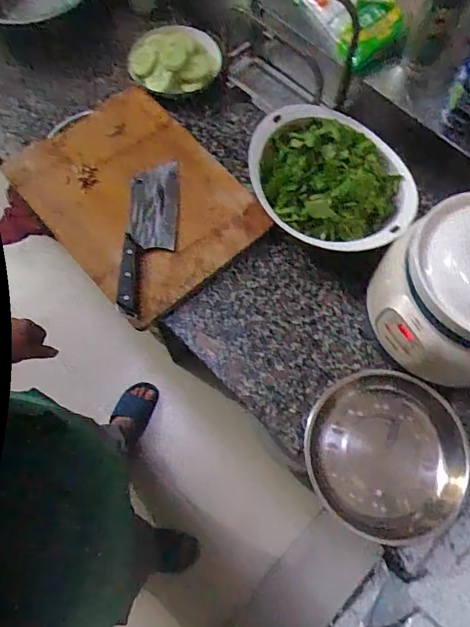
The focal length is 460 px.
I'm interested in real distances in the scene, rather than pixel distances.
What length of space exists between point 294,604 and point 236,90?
1269 mm

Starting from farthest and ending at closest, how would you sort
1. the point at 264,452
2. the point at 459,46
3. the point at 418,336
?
1. the point at 264,452
2. the point at 459,46
3. the point at 418,336

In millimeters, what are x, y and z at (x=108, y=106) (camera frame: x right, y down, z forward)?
(-232, -380, 851)

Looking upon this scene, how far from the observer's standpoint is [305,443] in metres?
0.68

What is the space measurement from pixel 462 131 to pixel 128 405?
1.11 metres

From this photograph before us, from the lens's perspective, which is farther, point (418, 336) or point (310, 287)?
point (310, 287)

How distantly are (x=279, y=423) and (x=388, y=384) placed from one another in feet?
0.57

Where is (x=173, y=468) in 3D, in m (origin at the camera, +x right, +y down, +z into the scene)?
(-0.182, 0.461, 1.385)

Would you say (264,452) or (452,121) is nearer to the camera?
(452,121)

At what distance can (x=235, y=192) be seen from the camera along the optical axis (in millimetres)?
800

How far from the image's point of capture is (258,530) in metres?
1.31

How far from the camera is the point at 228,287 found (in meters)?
0.75

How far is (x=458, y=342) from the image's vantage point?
57.1 cm

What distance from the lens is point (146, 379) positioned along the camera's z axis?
55.35 inches

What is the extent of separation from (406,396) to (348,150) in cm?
38.5

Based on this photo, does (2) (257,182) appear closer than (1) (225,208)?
Yes

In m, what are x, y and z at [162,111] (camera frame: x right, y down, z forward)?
(-0.134, -0.373, 0.854)

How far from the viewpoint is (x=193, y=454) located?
138.4 cm

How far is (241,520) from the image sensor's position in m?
1.33

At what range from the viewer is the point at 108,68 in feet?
2.93

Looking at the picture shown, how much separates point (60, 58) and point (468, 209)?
0.80 m

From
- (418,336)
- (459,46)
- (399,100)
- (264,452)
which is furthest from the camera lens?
(264,452)

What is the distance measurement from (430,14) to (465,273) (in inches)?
15.48
